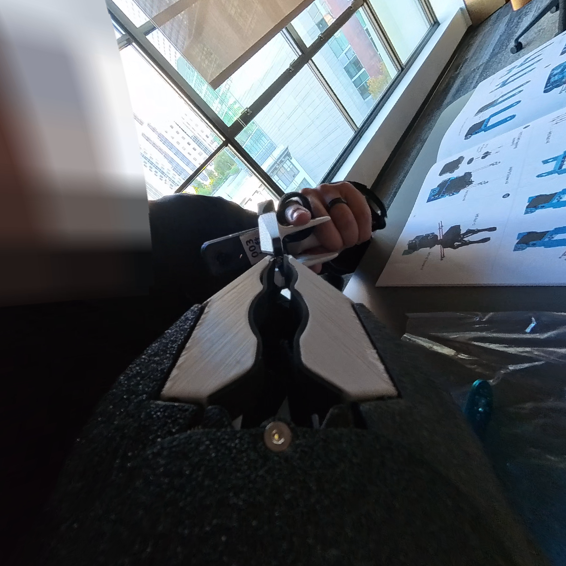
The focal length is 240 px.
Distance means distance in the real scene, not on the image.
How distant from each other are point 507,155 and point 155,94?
207.2cm

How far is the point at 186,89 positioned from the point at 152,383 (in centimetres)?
213.2

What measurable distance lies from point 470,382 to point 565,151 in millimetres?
214

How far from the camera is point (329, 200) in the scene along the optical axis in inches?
9.53

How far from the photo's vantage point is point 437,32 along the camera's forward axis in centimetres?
297.7

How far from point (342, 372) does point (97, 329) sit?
0.959ft

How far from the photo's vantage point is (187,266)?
0.344m

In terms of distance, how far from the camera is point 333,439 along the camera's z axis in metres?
0.051

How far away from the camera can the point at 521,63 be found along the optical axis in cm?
33.9

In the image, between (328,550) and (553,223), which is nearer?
(328,550)

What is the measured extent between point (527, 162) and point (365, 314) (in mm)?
264

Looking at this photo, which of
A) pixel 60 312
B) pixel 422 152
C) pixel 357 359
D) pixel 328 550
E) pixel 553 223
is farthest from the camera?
pixel 422 152

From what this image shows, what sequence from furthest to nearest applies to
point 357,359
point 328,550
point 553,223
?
point 553,223 → point 357,359 → point 328,550

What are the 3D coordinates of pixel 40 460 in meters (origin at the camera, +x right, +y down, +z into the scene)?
(-0.204, 0.149, 0.202)

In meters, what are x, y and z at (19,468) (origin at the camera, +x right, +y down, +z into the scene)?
(-0.212, 0.149, 0.193)

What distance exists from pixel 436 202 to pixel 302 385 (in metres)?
0.300

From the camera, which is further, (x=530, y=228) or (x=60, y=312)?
(x=60, y=312)

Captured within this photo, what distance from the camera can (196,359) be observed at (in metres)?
0.073

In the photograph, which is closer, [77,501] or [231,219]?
[77,501]

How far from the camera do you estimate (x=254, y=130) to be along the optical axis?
77.34 inches

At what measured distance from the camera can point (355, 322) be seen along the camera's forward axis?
0.284 feet

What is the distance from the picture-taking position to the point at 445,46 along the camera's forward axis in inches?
112.58

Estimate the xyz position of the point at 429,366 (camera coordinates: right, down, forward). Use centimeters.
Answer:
(10.6, 6.0, 17.6)
